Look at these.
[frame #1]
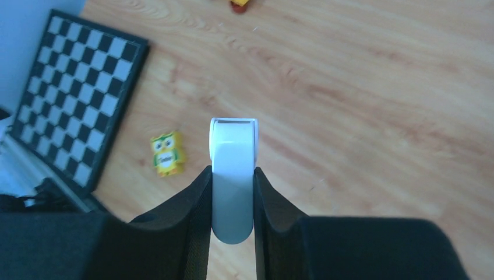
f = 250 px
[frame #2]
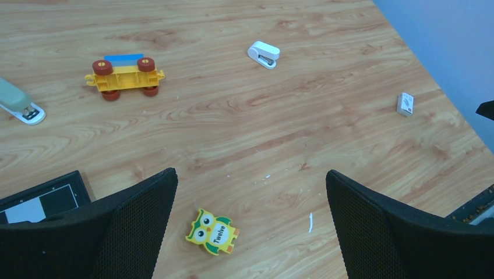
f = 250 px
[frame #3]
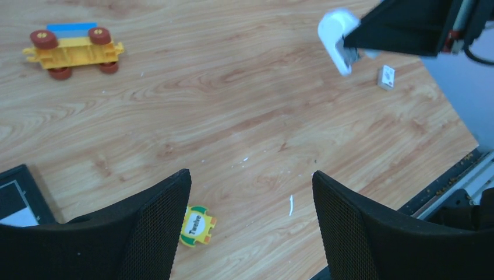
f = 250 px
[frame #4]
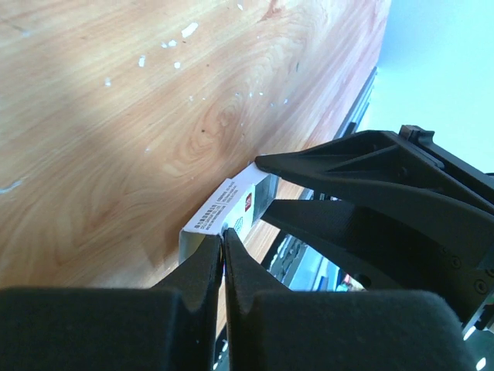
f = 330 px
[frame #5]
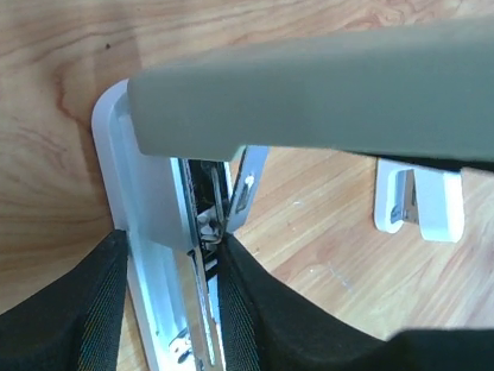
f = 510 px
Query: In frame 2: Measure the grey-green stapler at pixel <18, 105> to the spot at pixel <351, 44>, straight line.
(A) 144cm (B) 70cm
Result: B
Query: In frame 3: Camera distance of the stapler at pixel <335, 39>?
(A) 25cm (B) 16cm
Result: A
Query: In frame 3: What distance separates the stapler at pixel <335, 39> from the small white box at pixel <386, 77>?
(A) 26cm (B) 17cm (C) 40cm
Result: C
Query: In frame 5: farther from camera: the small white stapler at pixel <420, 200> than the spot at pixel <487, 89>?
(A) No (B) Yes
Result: B
